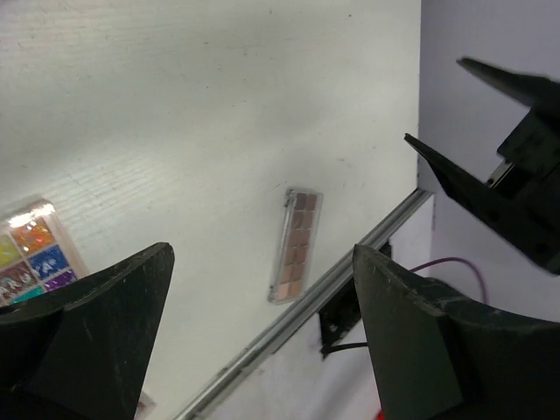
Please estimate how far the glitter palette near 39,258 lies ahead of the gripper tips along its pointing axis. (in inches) 1.1 in
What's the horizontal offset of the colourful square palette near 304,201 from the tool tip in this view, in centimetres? Right by 3.8 cm
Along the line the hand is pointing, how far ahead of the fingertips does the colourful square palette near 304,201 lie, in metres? 0.174 m
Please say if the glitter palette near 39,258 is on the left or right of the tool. Left
